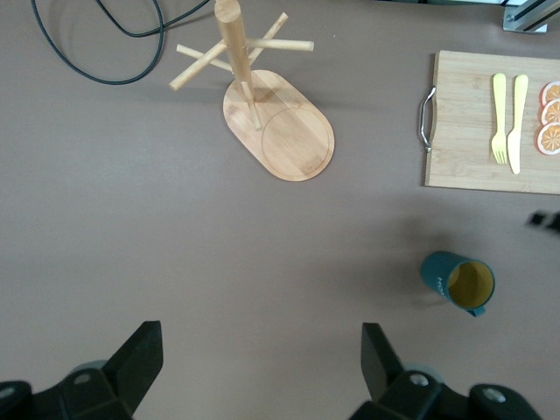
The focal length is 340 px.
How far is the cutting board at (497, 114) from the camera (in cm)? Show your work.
Real size: about 23.8 cm
Edge pixels: (492, 190), (501, 56)
Size in pixels = sqrt((501 - 492)^2 + (190 - 56)^2) = 134 px
Depth = focal length * real size / size in pixels = 340 * 23.8 / 134 = 60.4 cm
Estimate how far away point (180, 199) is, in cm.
60.5
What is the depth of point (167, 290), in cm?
61.4
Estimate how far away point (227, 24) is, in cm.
31.5
